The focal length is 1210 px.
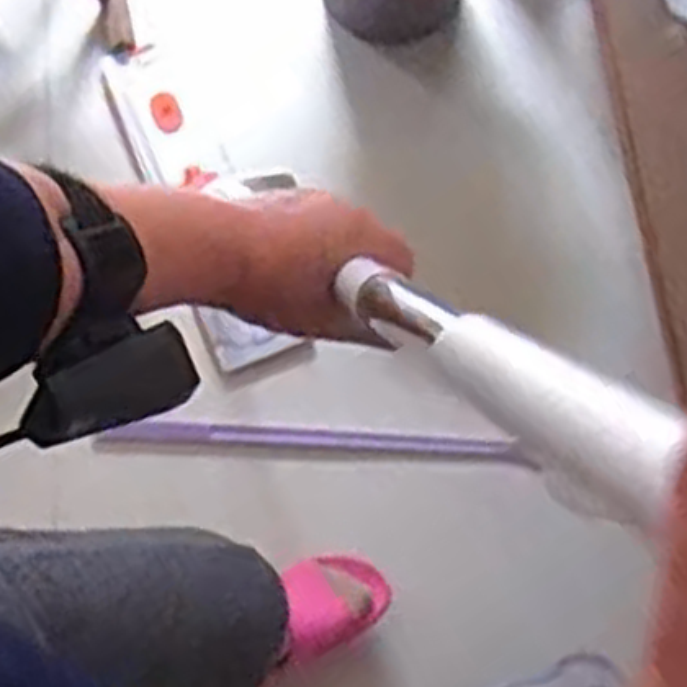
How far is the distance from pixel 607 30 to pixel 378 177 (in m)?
0.606

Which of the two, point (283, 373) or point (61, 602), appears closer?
point (61, 602)

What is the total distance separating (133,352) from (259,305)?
4.83 inches

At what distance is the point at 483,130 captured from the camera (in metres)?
1.621

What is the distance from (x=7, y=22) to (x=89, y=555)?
105.1 centimetres

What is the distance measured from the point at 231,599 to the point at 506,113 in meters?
1.005

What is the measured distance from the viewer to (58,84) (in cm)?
158.3

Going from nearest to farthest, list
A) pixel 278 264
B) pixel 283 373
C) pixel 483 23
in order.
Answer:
pixel 278 264 < pixel 283 373 < pixel 483 23

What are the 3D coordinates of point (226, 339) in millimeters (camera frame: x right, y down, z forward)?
(-142, -5, 1469)

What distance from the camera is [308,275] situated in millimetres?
591

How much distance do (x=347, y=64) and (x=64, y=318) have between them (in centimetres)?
130.5

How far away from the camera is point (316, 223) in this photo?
1.955 ft

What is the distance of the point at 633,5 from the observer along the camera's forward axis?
43.91 inches

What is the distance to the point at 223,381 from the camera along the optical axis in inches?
57.83

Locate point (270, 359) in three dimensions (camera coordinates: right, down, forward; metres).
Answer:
(-0.089, 0.018, 1.479)

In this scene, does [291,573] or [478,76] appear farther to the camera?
[478,76]

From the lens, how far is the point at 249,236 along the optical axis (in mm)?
572

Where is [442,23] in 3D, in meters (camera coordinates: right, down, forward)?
(0.132, -0.429, 1.614)

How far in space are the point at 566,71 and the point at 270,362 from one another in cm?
58.4

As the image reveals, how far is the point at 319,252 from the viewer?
59.2 centimetres

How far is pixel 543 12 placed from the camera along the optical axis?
1.676 m

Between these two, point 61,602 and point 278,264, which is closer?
point 278,264

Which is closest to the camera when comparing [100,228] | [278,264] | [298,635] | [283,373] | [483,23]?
[100,228]
